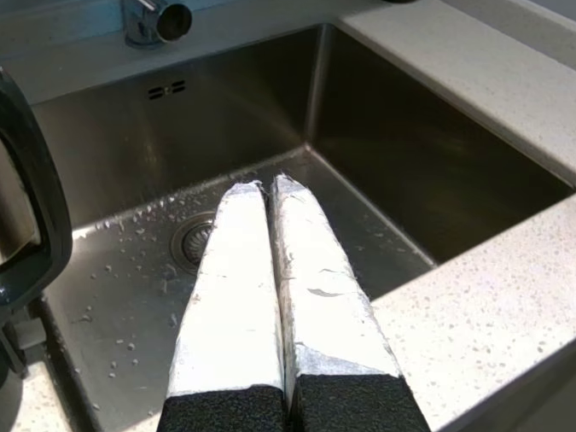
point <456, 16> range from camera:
77.9 cm
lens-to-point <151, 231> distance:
74.7 cm
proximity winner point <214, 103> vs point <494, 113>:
point <494, 113>
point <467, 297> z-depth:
44.6 cm
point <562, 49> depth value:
71.2 cm
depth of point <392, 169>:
77.5 cm
